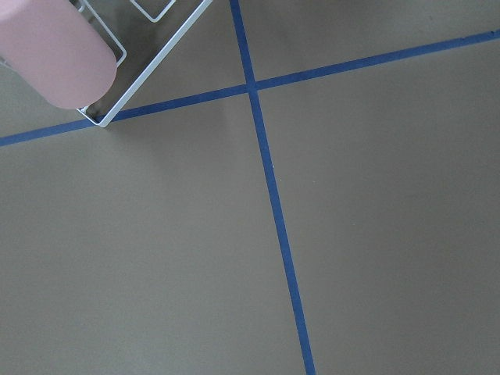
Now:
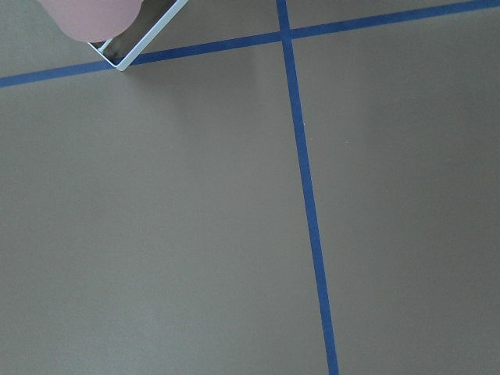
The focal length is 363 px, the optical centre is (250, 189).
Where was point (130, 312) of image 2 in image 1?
[120, 353]
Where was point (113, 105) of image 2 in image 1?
[97, 158]
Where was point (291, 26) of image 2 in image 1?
[256, 79]
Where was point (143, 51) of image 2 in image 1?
[122, 108]
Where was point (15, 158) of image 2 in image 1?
[8, 213]
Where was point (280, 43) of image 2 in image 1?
[246, 94]
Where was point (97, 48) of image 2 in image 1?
[80, 109]
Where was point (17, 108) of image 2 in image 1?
[9, 167]
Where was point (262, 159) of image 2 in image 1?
[236, 201]
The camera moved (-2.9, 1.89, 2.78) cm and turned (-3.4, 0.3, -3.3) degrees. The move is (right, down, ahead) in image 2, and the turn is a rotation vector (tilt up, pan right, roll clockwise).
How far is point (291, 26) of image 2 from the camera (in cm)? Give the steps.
Same point in image 1: (256, 79)
Lens distortion: small
Without the rotation = (256, 79) rotated by (3.4, -0.3, 3.3) degrees = (261, 56)
Shift in x = 261 − 291 = -30 px
Pixels from centre = 261 − 250 = 11 px
Depth = (focal length × move right − pixels from centre × move ahead) ÷ shift = (363 × (-2.9) − 11 × 2.78) ÷ (-30) = (-1052.7 − 30.58) ÷ (-30) = -1083.28 ÷ (-30) = 36.1 cm
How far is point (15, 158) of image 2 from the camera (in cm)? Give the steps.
Same point in image 1: (8, 213)
Lens distortion: small
Without the rotation = (8, 213) rotated by (3.4, -0.3, 3.3) degrees = (5, 177)
Shift in y = 177 − 158 = 19 px
Pixels from centre = 177 − 189 = -12 px
Depth = (focal length × move down − pixels from centre × move ahead) ÷ shift = (363 × 1.89 − (-12) × 2.78) ÷ 19 = (686.07 − (-33.36)) ÷ 19 = 719.43 ÷ 19 = 37.9 cm
